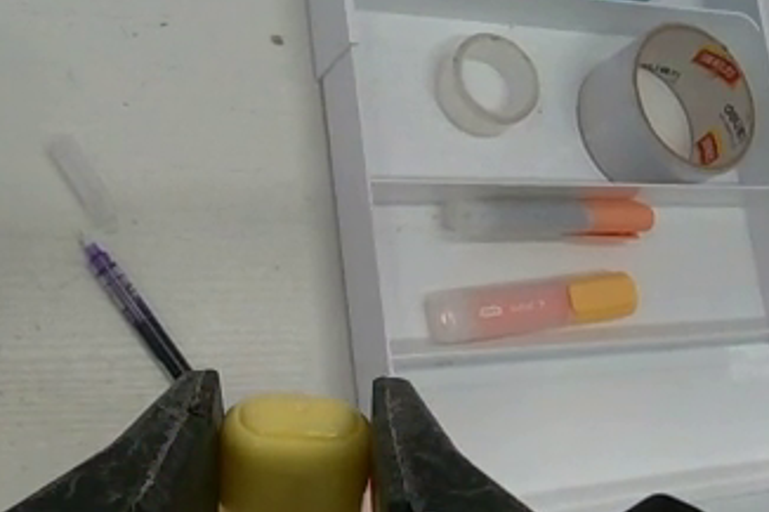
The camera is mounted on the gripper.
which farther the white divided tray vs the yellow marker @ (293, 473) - the white divided tray
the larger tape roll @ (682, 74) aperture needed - 10 cm
